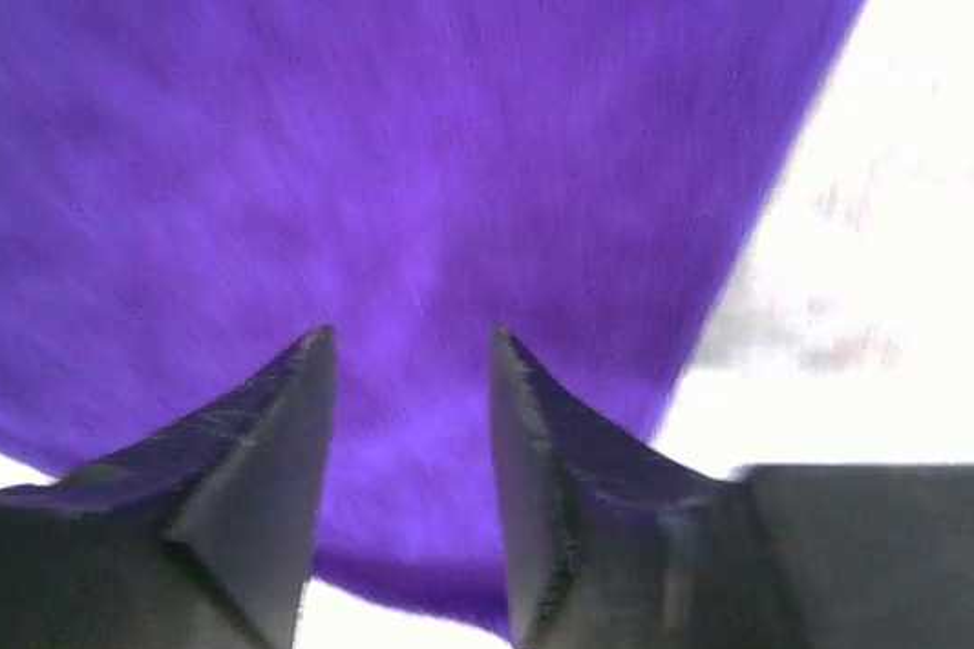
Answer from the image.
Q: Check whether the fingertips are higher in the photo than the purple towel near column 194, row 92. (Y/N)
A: N.
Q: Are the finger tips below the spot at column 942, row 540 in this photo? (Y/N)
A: N.
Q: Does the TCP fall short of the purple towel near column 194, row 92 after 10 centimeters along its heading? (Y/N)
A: N
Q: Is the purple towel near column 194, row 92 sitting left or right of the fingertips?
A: Looks like left.
